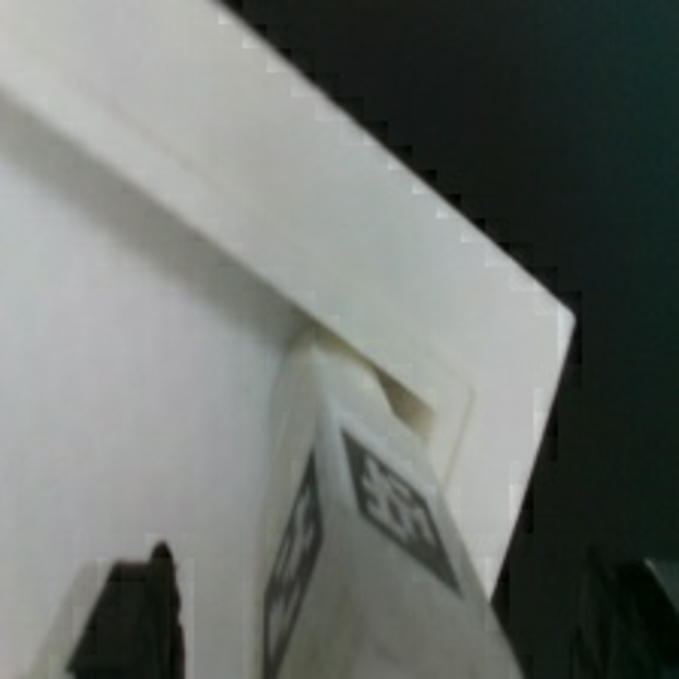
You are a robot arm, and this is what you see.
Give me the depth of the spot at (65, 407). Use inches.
5.3 in or so.
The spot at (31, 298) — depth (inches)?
Close to 5.1 in.
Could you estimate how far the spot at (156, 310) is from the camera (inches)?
Around 5.3 in.
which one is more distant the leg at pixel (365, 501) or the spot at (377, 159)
The spot at (377, 159) is the farther one.
